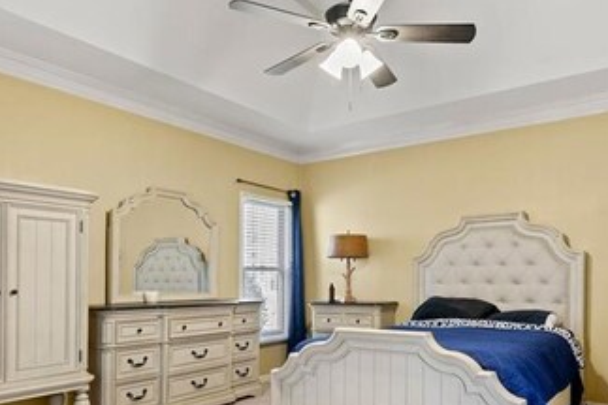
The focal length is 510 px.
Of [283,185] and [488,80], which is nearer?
[488,80]

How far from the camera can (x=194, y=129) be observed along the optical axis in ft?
16.5

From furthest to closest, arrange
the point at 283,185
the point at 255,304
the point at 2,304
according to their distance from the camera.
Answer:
the point at 283,185 → the point at 255,304 → the point at 2,304

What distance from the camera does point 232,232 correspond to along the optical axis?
5.30 metres

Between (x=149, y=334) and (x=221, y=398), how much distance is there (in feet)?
2.99

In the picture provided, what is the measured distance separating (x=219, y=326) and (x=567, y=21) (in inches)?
142

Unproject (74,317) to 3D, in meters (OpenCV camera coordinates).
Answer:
(-1.53, 0.80, 3.51)

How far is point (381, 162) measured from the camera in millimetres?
5578

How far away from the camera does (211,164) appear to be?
517 centimetres

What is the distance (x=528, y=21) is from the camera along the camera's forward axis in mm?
3874

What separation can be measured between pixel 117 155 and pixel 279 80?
154cm

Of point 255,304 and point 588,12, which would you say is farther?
point 255,304

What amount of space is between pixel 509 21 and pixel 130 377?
3.85m

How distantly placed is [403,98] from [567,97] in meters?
1.38

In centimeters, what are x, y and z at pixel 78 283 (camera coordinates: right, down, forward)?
(-151, 57, 356)

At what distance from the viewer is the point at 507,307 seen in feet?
14.5

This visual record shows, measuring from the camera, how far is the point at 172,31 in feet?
12.9

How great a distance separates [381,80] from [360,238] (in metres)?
2.31

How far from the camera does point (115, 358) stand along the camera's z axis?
12.2 feet

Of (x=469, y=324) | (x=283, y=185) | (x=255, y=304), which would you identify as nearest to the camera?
(x=469, y=324)

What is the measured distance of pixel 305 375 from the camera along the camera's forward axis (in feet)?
10.1

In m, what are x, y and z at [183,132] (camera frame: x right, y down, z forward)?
(-1.08, -0.59, 4.95)

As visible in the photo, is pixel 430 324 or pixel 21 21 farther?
pixel 430 324
